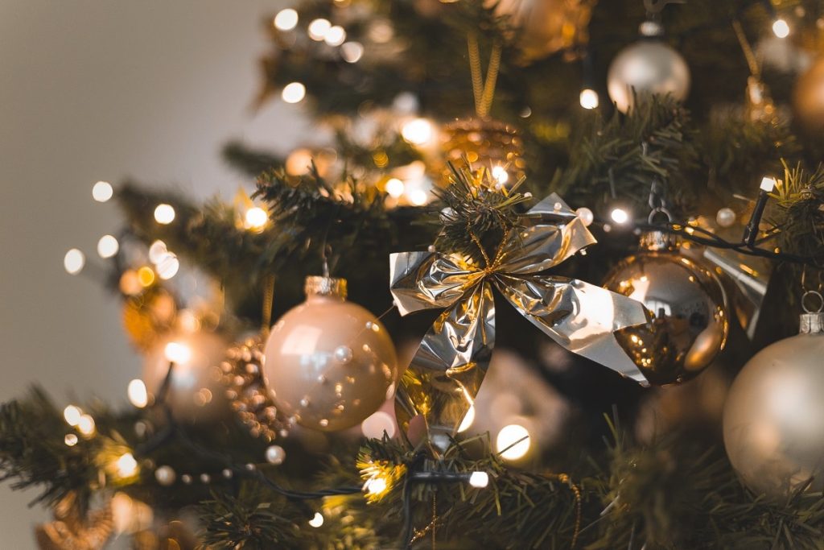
Depth estimate for the gold glitter ornament at (672,311), please. Roughly is fine.
47 cm

If I'm looking through this camera, how far away is pixel (330,105)? Roughly is fine.
68 cm

Please give distance of the glossy white ornament at (329,359) from the gold glitter ornament at (672,311). Roughly is fine.
15 cm

The hanging ornament string at (478,77) is how far from the foil ribbon bow at (474,312)? Roughly is fine.
19 cm

Would the hanging ornament string at (478,77) be farther from the viewpoint than the glossy white ornament at (329,359)?
yes

I'm trying to tell which is farther from the camera, pixel (6,163) or pixel (616,171).
pixel (6,163)

Pixel (616,171) from pixel (330,105), distance? Roughly is fine.
24 cm

dist pixel (6,163) to pixel (429,283)? Roughly is fine.
48 cm

